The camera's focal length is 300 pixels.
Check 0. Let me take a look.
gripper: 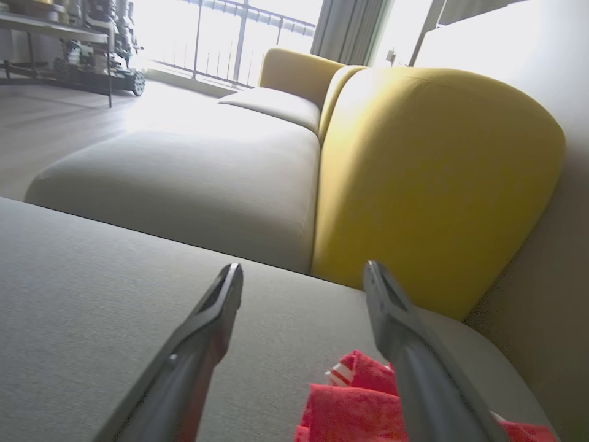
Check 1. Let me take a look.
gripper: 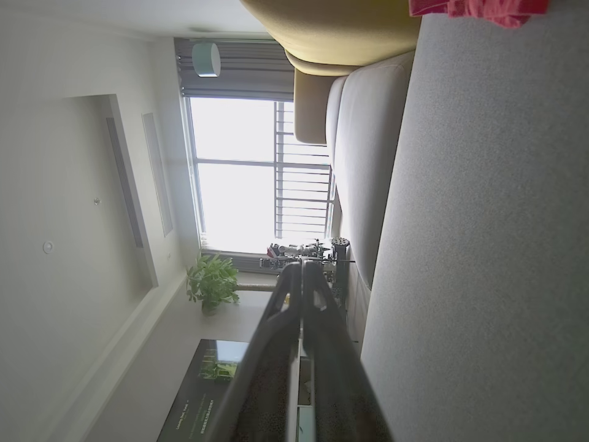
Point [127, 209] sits 342 cm from the camera.
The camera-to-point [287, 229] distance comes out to 468 cm.
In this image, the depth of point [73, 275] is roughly 262 cm.
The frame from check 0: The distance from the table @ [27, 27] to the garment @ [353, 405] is 253 cm.
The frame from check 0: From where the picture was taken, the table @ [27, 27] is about 175 cm away.
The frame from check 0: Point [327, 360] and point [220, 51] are 405 cm apart.
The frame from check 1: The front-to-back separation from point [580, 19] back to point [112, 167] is 299 cm.
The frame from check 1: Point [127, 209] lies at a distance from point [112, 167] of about 50 cm.
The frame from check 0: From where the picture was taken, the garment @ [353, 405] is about 20 cm away.
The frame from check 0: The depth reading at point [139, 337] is 26 cm.
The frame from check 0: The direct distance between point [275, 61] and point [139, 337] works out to 277 cm.
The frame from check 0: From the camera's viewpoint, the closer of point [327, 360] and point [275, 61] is point [327, 360].
